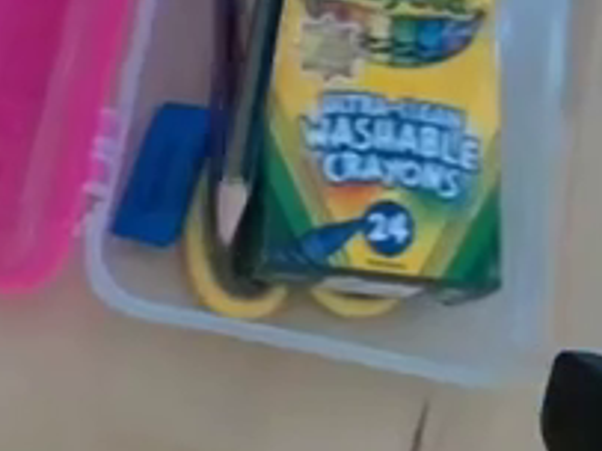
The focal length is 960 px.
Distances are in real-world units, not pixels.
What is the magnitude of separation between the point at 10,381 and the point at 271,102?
11.4cm

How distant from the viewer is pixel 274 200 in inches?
10.88

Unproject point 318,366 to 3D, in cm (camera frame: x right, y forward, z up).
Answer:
(0.4, 31.2, -4.5)

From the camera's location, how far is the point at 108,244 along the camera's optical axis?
0.949 feet

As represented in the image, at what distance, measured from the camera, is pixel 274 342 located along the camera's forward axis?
294mm

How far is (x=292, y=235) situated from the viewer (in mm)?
276

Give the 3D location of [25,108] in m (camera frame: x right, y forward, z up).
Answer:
(-0.088, 0.295, 0.037)

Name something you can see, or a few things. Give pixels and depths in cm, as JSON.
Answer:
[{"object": "yellow-handled scissors", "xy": [244, 304], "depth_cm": 29.7}, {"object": "blue eraser", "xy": [164, 173], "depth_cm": 29.7}, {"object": "yellow-green crayon box", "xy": [378, 126], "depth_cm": 29.0}]

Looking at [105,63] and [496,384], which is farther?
[496,384]

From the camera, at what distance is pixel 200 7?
1.056 ft

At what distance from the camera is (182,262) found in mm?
296

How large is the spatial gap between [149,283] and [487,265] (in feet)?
0.325

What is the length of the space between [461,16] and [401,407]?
0.124 meters

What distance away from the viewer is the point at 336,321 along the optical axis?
31.1cm

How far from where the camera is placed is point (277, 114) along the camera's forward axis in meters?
0.282

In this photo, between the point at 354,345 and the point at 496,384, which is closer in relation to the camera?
the point at 354,345

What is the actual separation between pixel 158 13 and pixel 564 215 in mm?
155
